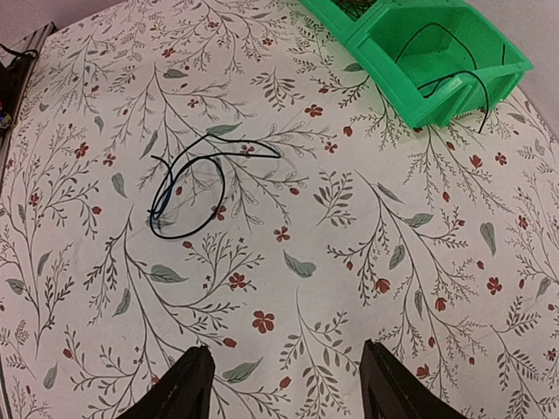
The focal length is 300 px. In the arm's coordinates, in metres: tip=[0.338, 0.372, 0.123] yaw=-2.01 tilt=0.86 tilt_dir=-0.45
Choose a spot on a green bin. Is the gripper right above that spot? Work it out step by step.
Green bin: at (457, 41)
Where the gripper would land: (282, 346)
Error right in the picture ≈ 0.237 m
Error up in the picture ≈ 0.327 m
Picture right, in the arm's axes = (cos(yaw), sin(yaw)) = (cos(-2.01), sin(-2.01)) = (-0.425, -0.905)
Picture up, in the arm's axes = (-sin(yaw), cos(yaw)) = (0.905, -0.425)
Move = error right · picture right + error up · picture up = 0.237 · (-0.425, -0.905) + 0.327 · (0.905, -0.425) = (0.195, -0.353) m
New position = tip + move = (0.338, 0.372) + (0.195, -0.353) = (0.533, 0.019) m
Distance to move = √(0.195² + (-0.353)²) = 0.403 m
Lined up (within 0.02 m)? 0.403 ≥ 0.02, so no
